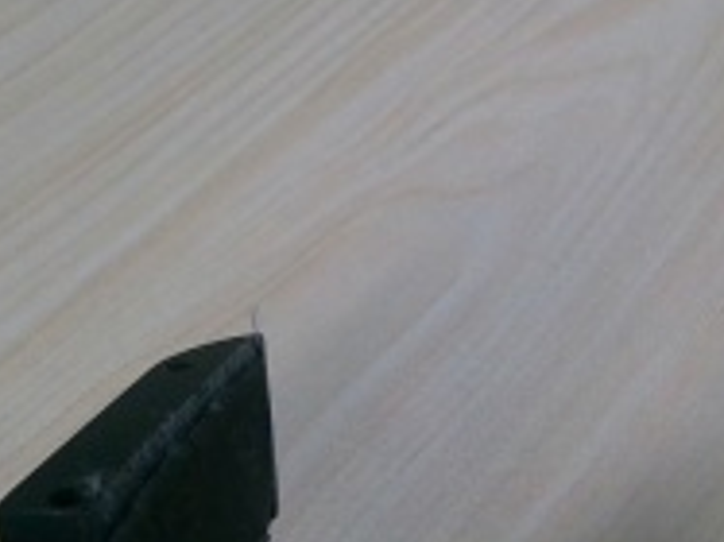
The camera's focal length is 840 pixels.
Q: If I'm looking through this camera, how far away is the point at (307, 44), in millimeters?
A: 216mm
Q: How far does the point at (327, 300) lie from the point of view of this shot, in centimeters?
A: 17.9cm
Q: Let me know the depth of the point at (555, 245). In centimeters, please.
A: 17.4cm
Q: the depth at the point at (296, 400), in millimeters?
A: 169mm
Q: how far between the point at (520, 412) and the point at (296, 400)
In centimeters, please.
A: 4.4cm
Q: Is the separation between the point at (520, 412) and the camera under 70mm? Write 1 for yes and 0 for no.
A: 0
